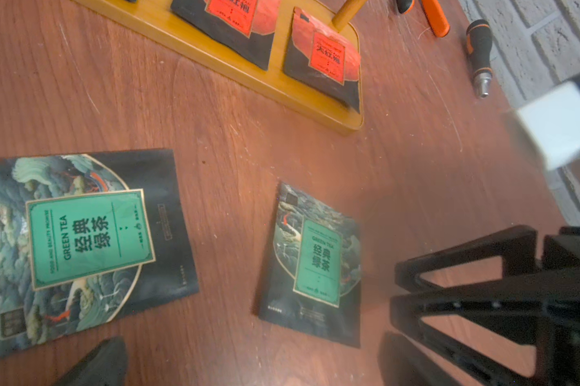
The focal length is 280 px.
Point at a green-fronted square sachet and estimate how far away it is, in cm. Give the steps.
Pixel: (88, 231)
Edge pixels: (85, 194), (94, 274)
Size in pixels = sqrt((94 - 85)**2 + (274 - 194)**2) = 81 px
Actual size ~ 3.7 cm
Distance from the camera = focal length * actual size / size in pixels = 280 * 3.7 / 81 = 12.8 cm
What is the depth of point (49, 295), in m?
0.120
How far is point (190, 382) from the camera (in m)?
0.138
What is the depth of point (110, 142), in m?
0.157
